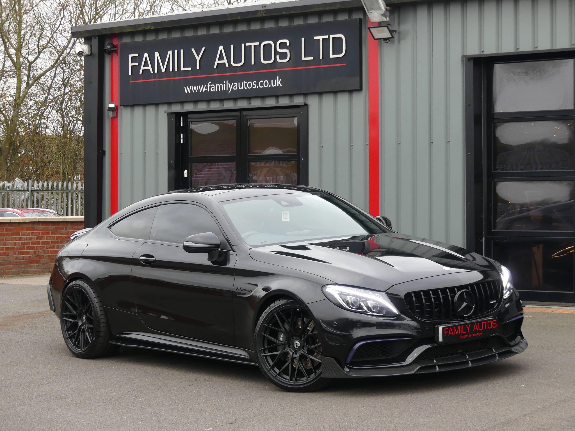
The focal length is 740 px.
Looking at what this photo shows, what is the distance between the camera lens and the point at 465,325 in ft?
16.4

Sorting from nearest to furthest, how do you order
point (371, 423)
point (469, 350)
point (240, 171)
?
point (371, 423)
point (469, 350)
point (240, 171)

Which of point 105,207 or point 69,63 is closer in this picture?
point 105,207

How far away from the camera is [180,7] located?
2831 centimetres

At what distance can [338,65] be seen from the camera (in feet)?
35.2

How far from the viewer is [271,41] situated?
1117cm

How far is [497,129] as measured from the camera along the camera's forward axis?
392 inches

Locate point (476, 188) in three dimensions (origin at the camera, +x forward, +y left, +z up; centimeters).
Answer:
(988, -252, 35)

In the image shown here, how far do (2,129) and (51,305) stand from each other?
1071 inches

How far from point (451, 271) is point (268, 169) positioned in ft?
21.5

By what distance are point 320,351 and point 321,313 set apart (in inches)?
10.7

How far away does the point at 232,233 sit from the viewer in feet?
19.3

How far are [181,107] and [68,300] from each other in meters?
5.45

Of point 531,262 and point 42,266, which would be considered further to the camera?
point 42,266

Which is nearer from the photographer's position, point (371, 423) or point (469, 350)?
point (371, 423)

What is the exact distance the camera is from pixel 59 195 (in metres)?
19.4

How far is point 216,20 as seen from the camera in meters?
11.5

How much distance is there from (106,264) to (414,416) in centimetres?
348

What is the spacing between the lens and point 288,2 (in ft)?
35.8

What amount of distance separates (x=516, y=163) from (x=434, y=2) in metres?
2.47

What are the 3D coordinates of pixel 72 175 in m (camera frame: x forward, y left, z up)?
(31.73, 9.23, 1.73)

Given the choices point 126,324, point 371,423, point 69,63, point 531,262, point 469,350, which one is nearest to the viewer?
point 371,423

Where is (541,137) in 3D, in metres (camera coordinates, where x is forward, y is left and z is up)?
(9.72, -3.33, 1.03)
